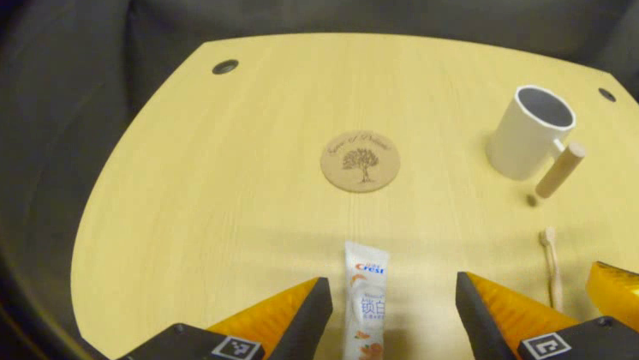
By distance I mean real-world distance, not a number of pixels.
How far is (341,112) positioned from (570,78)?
1.613 ft

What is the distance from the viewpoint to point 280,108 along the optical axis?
376 millimetres

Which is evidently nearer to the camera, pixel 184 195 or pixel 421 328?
pixel 421 328

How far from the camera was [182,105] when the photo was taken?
427mm

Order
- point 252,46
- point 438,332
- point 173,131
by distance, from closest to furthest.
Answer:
1. point 438,332
2. point 173,131
3. point 252,46

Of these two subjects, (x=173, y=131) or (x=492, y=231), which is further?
(x=173, y=131)

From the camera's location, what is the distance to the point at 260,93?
405 millimetres

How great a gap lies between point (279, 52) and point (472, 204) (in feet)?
1.508

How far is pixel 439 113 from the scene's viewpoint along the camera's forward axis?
1.085ft

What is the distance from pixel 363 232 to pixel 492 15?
0.569 m

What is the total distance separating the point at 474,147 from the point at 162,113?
50.3 centimetres

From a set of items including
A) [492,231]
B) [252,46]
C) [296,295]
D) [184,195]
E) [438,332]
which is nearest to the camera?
[296,295]

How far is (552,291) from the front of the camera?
0.566 ft

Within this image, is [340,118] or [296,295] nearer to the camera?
[296,295]

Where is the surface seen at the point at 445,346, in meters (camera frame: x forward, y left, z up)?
(0.175, -0.092, -0.165)

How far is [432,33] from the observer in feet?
1.588

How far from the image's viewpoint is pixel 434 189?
0.269m

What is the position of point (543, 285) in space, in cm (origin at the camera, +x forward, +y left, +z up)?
(18.2, -20.5, -12.7)

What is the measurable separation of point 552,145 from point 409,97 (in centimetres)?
21.6

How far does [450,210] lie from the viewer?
253 mm

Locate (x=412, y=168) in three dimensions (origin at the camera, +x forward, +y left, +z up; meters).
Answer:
(0.289, -0.102, 0.014)

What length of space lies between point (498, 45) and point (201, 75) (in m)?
0.654

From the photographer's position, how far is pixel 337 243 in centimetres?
24.8
